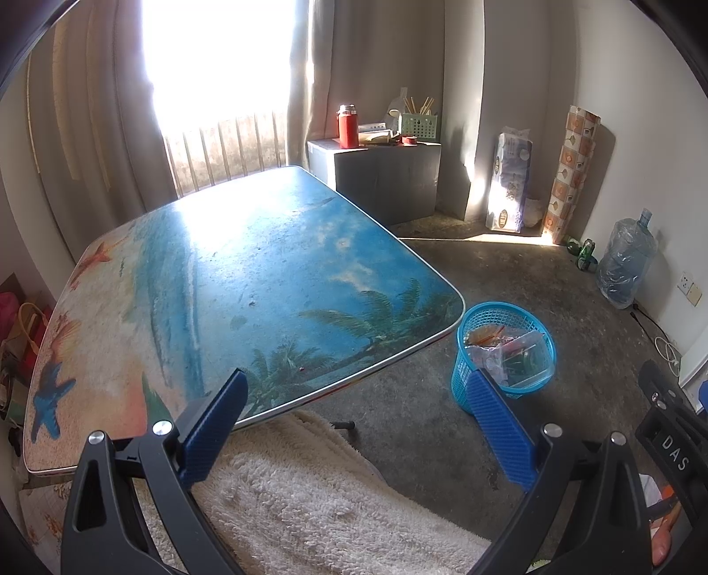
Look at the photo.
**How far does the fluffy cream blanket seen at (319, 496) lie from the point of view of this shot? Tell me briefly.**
Its depth is about 6.1 inches.

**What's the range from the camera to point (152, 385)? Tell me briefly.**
Approximately 7.6 inches.

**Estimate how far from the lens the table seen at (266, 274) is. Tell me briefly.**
Maybe 11.8 inches.

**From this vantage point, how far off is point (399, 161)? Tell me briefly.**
Approximately 42.5 inches.

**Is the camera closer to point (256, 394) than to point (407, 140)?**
Yes.

